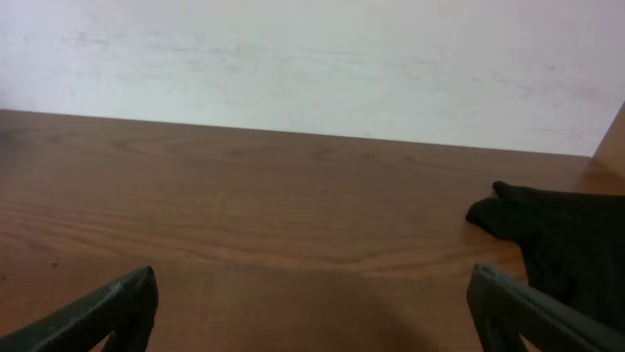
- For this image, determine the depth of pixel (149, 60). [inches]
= 21.5
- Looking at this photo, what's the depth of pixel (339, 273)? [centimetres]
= 32.2
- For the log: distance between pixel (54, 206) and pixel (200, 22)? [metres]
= 0.340
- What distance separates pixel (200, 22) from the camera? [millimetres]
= 511
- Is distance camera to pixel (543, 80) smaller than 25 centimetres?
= no
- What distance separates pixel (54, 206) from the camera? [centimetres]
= 37.4
